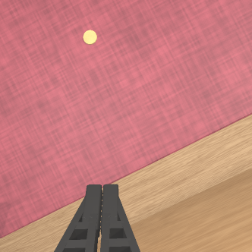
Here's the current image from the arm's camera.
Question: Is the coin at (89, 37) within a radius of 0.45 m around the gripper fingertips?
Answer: yes

